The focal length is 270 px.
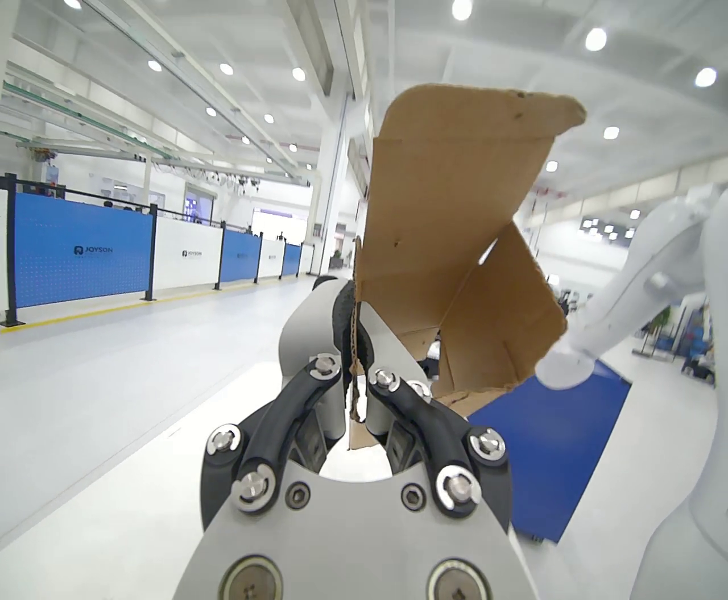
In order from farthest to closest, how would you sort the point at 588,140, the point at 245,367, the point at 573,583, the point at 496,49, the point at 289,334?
1. the point at 588,140
2. the point at 496,49
3. the point at 245,367
4. the point at 573,583
5. the point at 289,334

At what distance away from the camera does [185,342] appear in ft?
7.652

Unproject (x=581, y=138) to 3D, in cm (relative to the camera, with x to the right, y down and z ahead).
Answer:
(396.1, -292.9, 443.5)

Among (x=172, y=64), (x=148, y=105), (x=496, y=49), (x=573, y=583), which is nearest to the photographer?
(x=573, y=583)

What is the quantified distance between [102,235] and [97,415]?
207.4cm

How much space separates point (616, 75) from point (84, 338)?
254.91 inches

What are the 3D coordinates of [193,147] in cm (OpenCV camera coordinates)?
(-369.1, -365.9, 603.2)

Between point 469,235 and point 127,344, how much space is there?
2.694 metres

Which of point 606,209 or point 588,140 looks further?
point 606,209

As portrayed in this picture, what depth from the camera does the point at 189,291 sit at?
155.29 inches

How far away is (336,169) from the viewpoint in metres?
5.290

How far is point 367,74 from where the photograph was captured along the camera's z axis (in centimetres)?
447.6

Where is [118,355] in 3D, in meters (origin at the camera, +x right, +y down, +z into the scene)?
(-1.700, 0.350, 1.887)

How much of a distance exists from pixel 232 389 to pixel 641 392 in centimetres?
497.2

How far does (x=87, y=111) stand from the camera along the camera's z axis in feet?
13.579

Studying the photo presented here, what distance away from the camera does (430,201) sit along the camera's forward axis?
0.404 ft

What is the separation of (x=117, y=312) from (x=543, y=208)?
27.834 feet

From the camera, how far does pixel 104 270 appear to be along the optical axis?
2593mm

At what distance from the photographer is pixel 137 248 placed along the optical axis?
2.923 meters

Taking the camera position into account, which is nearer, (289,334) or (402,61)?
(289,334)

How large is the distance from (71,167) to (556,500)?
22.090 feet

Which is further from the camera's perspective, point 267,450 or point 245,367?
point 245,367

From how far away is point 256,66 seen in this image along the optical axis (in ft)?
14.106
